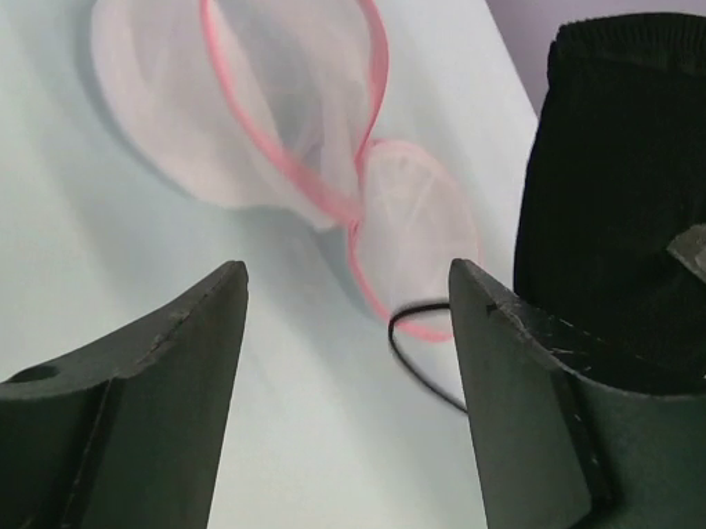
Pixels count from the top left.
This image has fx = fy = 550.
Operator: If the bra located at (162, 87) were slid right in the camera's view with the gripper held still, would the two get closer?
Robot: Yes.
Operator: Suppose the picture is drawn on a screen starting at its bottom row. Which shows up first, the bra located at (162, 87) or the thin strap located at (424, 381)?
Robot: The thin strap.
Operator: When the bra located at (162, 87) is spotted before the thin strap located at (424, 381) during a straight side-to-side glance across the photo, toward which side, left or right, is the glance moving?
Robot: Right.
